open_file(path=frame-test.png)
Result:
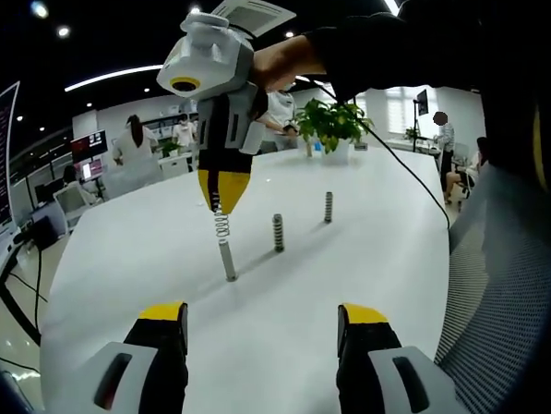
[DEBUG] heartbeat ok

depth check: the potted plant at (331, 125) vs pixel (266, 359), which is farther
It would be the potted plant at (331, 125).
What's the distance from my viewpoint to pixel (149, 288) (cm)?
Estimated at 21.8 cm.
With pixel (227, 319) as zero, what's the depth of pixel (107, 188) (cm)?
Pixel (107, 188) is farther by 65.6 cm.
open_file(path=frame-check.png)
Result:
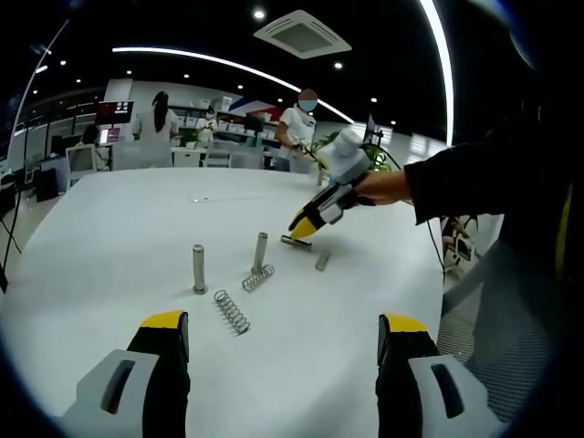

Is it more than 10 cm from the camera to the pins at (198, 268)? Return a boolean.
true
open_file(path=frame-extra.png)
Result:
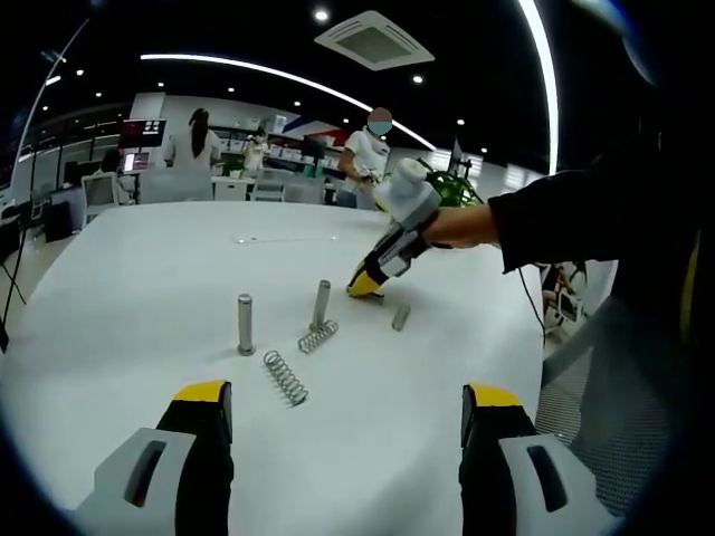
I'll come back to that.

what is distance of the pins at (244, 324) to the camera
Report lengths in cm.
Around 18.3 cm.
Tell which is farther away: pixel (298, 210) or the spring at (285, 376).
Pixel (298, 210) is further away.
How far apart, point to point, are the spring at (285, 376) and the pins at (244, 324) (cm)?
Best guess: 5.7 cm.
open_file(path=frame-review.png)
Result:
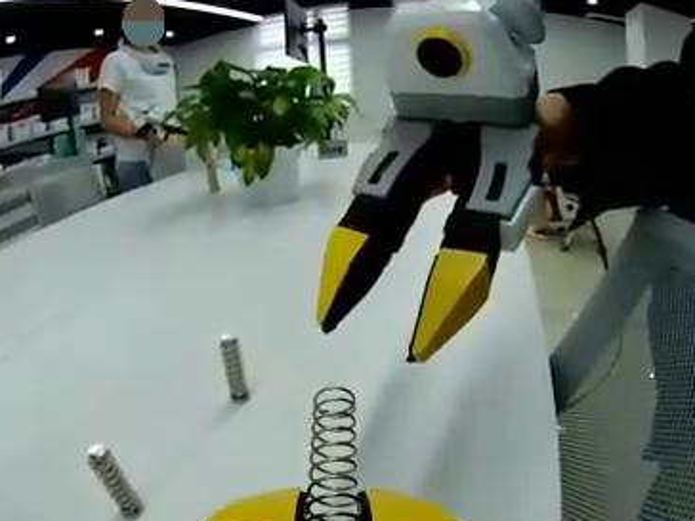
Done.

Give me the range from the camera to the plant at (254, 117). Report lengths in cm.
About 77.0 cm from the camera.
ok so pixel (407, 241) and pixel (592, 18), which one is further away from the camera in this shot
The farther one is pixel (592, 18).
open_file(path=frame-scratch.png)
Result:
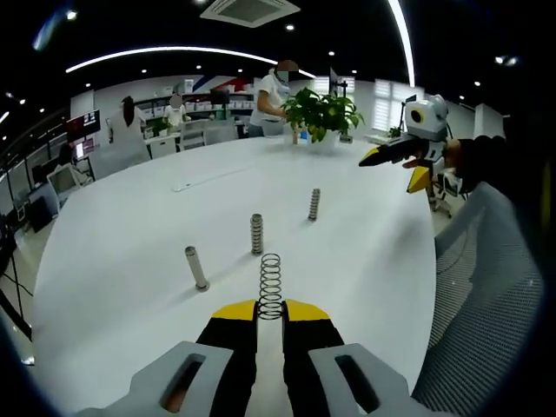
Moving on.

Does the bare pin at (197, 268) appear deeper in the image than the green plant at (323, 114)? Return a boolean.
false
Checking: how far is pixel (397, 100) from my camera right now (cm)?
I'd say 333.6 cm.
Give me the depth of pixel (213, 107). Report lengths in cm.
449.5 cm, roughly.
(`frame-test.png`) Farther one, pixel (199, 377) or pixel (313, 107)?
I think pixel (313, 107).
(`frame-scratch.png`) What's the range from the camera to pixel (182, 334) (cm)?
Close to 13.9 cm.
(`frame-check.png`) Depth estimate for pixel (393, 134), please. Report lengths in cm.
Estimated at 449.3 cm.
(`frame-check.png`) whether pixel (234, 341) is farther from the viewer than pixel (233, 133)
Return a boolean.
false
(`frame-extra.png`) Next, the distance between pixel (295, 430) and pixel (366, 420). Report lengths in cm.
It comes to 5.6 cm.
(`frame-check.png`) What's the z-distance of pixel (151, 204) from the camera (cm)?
That's 38.7 cm.
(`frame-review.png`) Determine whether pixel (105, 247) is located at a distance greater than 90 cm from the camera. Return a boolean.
false
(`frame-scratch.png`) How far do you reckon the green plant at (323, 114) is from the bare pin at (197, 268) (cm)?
I get 80.7 cm.
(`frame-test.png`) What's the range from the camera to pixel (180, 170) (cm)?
About 265.2 cm.
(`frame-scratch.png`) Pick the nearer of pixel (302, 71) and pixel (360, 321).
Should be pixel (360, 321).
